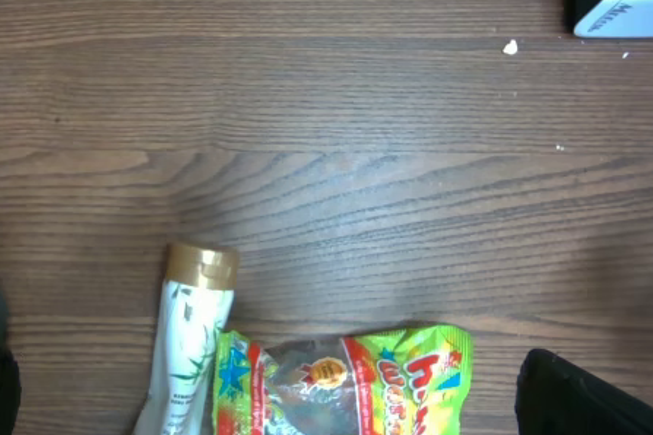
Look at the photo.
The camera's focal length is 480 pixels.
By how much should the gripper move forward to bring its tips level with the Haribo bag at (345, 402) in centimeters? Digits only.
14.8
Which way should the end effector shift to line up with the Haribo bag, left or right?
right
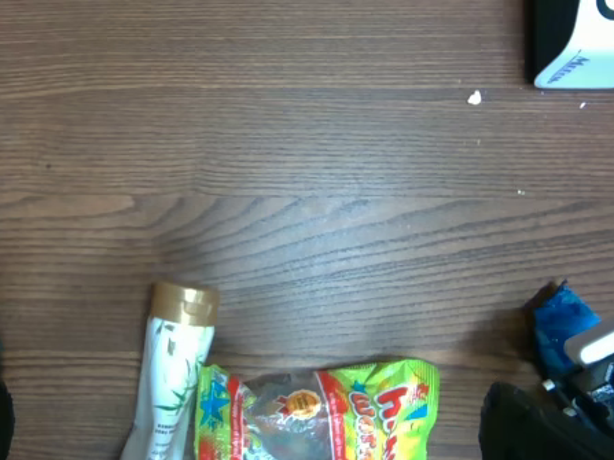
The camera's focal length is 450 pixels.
By how much should the gripper move forward to bring its tips level with the gold cap in centimeters? Digits only.
18.5
Which way should the end effector shift to line up with the Haribo bag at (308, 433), left or right?
right
